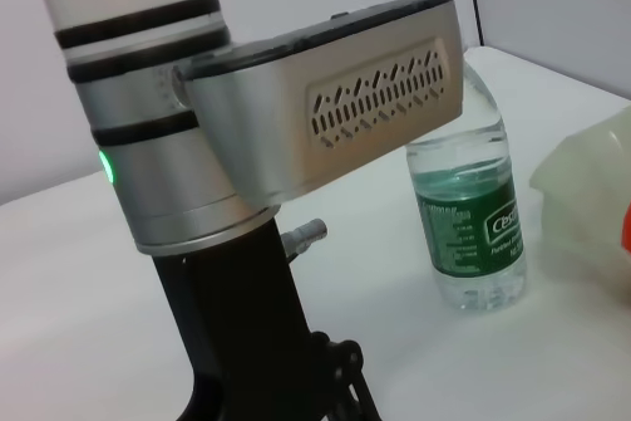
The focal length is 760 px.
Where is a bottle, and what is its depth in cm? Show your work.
Position in the image: (459, 165)
Opposite edges: (418, 200), (512, 180)
Span in pixels = √((512 − 418)² + (200 − 180)²) = 96 px
Actual span ≈ 5.6 cm
Distance = focal length × actual span / span in pixels = 760 × 5.6 / 96 = 44.3 cm
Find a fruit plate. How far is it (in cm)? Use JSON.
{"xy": [592, 175], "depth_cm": 51.6}
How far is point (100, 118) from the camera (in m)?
0.254
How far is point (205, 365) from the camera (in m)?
0.278
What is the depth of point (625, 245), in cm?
44.9
